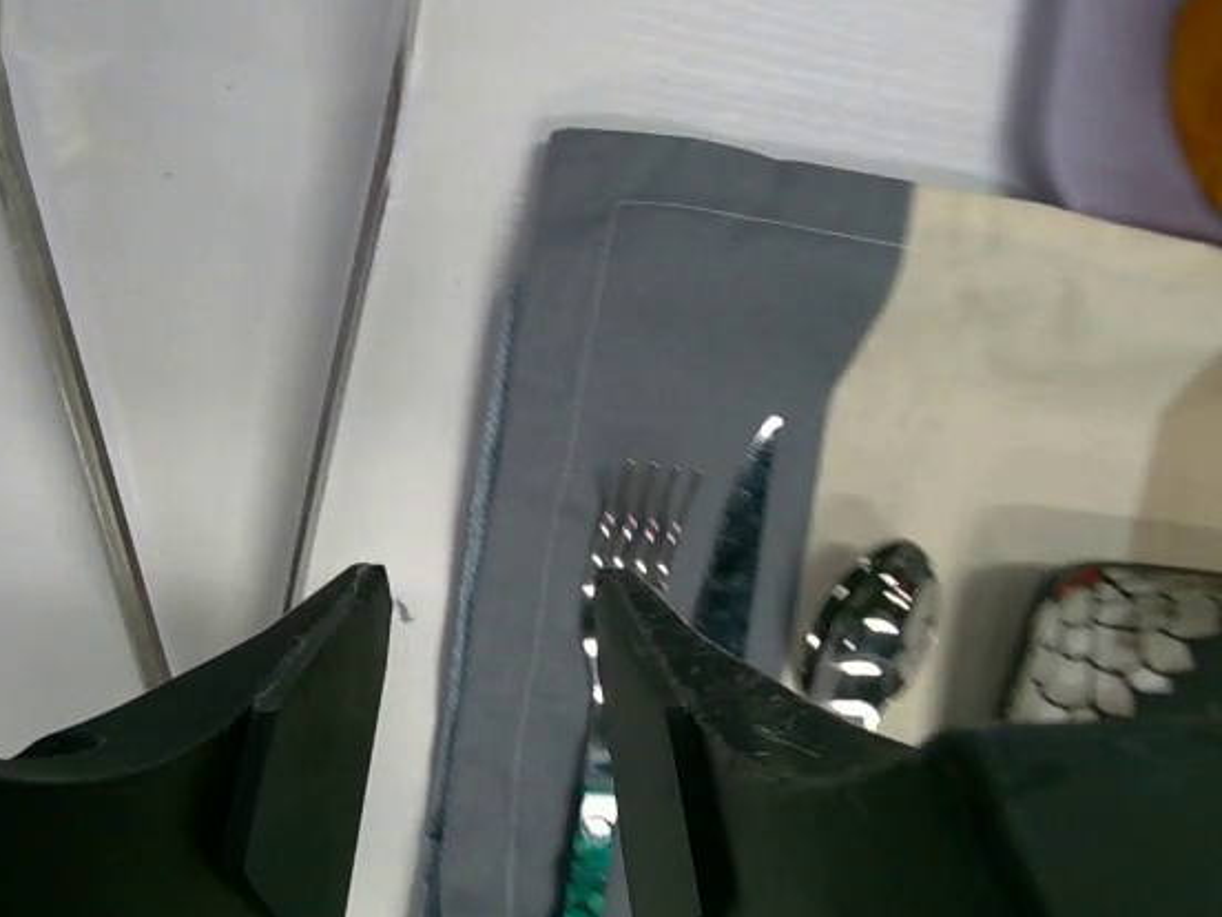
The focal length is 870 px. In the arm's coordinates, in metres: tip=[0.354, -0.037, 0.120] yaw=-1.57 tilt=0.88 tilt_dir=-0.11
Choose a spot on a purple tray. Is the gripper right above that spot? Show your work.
Purple tray: at (1112, 153)
Spot straight below the gripper: (455, 538)
Error right in the picture ≈ 0.205 m
Error up in the picture ≈ 0.117 m
Picture right, in the arm's axes = (cos(yaw), sin(yaw)) = (cos(-1.57), sin(-1.57)) = (0.001, -1.000)
Picture up, in the arm's axes = (-sin(yaw), cos(yaw)) = (1.000, 0.001)
Move = error right · picture right + error up · picture up = 0.205 · (0.001, -1.000) + 0.117 · (1.000, 0.001) = (0.117, -0.205) m
Target = tip + move = (0.354, -0.037) + (0.117, -0.205) = (0.471, -0.242) m
Distance to move = √(0.117² + (-0.205)²) = 0.236 m
Lined up (within 0.02 m)? 0.236 ≥ 0.02, so no
